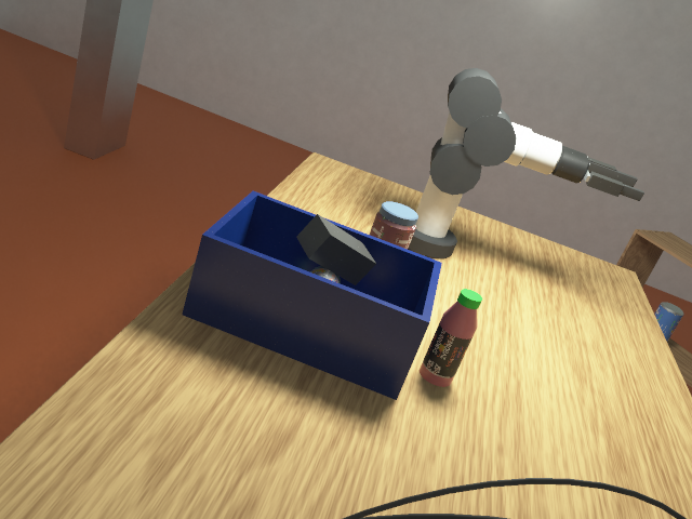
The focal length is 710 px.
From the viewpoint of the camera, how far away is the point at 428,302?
914 mm

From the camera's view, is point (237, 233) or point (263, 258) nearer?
point (263, 258)

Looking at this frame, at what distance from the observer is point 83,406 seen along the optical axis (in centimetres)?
72.6

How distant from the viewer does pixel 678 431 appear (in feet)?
3.521

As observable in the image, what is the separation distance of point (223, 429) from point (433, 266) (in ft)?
1.362

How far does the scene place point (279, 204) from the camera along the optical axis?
105.2cm

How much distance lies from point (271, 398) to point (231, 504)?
177 mm

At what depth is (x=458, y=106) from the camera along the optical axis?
126.2 cm

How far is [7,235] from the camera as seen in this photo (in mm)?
2538

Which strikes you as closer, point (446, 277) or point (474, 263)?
point (446, 277)

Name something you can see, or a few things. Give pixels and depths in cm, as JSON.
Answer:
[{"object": "block", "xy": [335, 250], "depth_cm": 95.3}, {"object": "bottle", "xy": [451, 340], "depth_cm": 94.5}]

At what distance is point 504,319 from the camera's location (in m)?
1.232

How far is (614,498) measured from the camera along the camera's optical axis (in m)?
0.874

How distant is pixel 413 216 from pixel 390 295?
0.166 m

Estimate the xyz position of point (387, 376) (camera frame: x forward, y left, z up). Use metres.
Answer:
(0.903, -0.053, -0.148)

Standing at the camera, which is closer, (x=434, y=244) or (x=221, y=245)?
(x=221, y=245)

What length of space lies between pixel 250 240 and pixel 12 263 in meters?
1.637

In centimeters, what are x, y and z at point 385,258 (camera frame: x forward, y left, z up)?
(105.0, -5.8, 0.1)
